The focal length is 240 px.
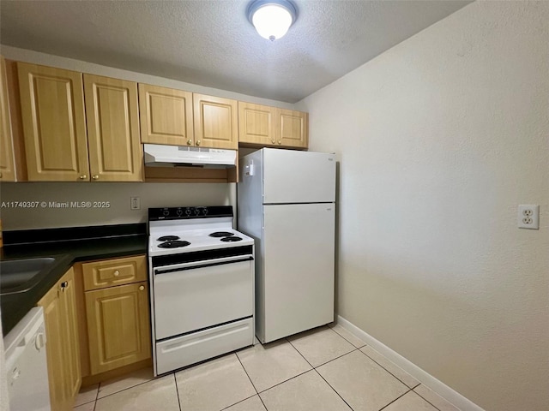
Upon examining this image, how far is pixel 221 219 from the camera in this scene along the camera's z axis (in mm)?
2471

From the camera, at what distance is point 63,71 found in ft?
5.35

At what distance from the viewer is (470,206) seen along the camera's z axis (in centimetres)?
140

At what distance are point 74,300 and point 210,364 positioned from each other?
1034mm

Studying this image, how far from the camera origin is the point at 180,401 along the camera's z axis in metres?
1.53

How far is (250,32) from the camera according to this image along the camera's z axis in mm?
1578

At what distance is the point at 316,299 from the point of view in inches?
87.4

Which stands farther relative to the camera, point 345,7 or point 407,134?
point 407,134

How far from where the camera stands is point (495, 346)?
4.35 feet

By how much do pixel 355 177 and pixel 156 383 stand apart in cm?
217

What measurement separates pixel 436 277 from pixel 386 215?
1.74 ft

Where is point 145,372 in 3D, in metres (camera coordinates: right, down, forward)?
(-0.94, 1.22, 1.77)

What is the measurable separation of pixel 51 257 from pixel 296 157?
71.4 inches

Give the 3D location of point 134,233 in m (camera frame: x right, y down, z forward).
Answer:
(-1.26, 0.25, 2.19)

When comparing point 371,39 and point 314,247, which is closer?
point 371,39

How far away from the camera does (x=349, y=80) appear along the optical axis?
84.2 inches

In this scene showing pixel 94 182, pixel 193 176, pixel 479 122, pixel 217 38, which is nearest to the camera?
pixel 479 122

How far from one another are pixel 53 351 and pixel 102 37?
1876mm

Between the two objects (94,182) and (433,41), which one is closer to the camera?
(433,41)

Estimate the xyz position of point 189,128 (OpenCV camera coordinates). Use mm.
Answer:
(-705, -642, 2016)

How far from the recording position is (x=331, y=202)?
2.23 m

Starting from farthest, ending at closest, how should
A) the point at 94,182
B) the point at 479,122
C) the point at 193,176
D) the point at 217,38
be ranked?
the point at 193,176 > the point at 94,182 > the point at 217,38 > the point at 479,122

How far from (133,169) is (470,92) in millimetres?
2286
